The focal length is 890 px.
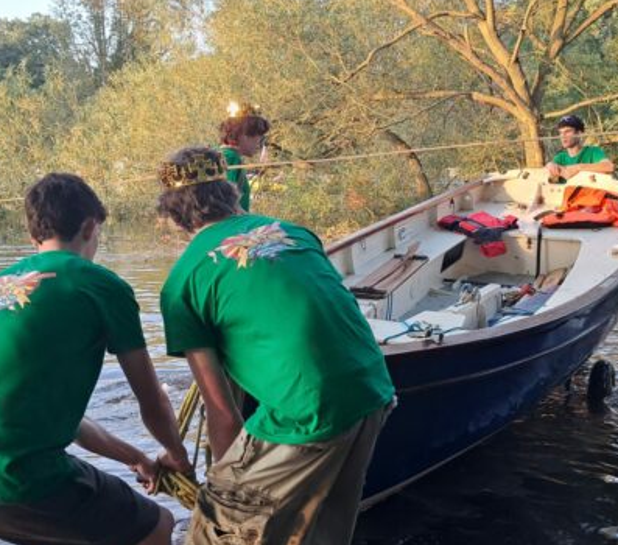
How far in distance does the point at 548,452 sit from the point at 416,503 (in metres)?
1.29

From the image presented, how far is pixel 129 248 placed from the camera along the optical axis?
21281mm

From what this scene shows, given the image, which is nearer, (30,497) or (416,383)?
(30,497)

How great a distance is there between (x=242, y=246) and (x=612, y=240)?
613cm

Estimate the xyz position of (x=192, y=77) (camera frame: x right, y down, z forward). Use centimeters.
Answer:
(-292, -488, 2279)

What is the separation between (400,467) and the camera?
460 cm

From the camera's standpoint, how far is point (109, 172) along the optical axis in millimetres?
25038

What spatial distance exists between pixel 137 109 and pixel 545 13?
430 inches

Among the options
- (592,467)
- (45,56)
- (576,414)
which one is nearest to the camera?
(592,467)

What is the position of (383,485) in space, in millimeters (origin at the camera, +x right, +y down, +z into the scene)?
(390, 1110, 4563)

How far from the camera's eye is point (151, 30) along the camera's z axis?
31669mm

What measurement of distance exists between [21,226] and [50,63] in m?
25.0

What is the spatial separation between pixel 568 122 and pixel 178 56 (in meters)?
19.5

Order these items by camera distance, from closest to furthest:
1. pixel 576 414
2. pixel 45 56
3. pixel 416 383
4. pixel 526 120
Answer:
pixel 416 383
pixel 576 414
pixel 526 120
pixel 45 56

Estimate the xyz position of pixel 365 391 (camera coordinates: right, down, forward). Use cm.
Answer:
(18, 38, 277)

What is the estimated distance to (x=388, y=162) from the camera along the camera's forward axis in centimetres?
2214

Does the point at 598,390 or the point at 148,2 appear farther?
the point at 148,2

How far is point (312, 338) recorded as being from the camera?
269 centimetres

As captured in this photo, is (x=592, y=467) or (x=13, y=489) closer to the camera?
(x=13, y=489)

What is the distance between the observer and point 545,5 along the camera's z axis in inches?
820

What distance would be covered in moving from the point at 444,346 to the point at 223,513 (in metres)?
1.85

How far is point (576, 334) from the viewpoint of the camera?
6046 mm

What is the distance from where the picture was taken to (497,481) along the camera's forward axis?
524 centimetres
